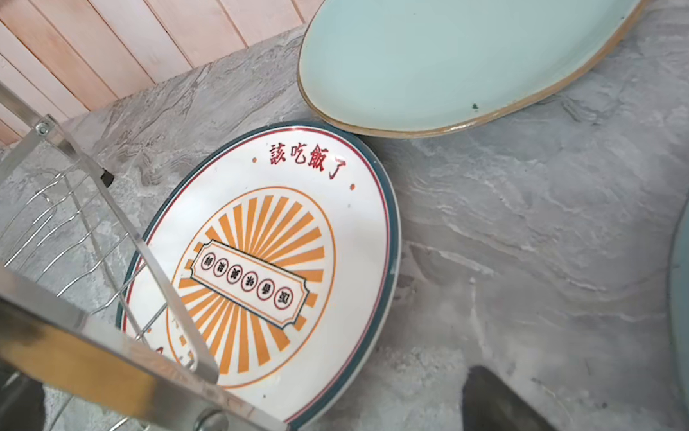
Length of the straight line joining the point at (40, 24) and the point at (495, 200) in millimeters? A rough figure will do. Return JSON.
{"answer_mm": 508}
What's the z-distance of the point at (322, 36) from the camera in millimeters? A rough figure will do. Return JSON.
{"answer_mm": 312}
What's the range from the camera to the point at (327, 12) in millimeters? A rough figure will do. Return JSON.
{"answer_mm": 321}
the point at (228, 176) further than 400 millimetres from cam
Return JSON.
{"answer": false}
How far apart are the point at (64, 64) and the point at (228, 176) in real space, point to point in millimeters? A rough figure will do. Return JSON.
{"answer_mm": 359}
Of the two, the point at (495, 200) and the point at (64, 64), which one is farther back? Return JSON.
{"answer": "point at (64, 64)"}
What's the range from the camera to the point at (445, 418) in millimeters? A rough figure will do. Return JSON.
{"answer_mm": 185}
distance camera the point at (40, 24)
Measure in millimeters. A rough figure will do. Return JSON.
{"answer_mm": 422}
